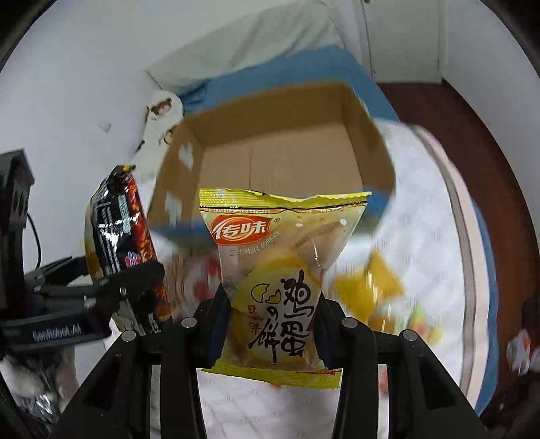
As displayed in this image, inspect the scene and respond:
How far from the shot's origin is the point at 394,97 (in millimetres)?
1226

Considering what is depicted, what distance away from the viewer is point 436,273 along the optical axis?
0.714ft

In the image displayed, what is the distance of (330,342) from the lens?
0.068 metres

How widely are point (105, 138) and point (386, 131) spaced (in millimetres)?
1341

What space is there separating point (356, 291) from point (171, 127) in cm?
131.0

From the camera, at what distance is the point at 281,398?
0.770ft

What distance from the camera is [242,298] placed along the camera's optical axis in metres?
0.091

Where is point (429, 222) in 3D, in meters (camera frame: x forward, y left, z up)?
(0.239, -0.236, 0.008)

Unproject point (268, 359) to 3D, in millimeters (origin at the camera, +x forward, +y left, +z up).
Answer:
(90, 0, -67)

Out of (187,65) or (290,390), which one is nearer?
(290,390)

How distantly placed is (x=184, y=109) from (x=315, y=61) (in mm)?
936

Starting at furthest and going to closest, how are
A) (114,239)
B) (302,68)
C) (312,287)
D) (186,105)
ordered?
(186,105)
(302,68)
(114,239)
(312,287)

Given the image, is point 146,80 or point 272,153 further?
point 146,80

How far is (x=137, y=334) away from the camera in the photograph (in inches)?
2.51

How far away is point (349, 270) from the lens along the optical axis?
0.258 metres

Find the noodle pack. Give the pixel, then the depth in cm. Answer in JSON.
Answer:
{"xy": [122, 236], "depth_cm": 13.7}

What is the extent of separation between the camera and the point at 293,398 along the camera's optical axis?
229mm

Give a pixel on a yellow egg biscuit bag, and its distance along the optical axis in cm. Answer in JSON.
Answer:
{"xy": [280, 280], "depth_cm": 8.7}

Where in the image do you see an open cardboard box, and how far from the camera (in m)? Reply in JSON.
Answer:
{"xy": [280, 162], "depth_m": 0.341}

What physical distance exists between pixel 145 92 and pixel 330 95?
1.553 m
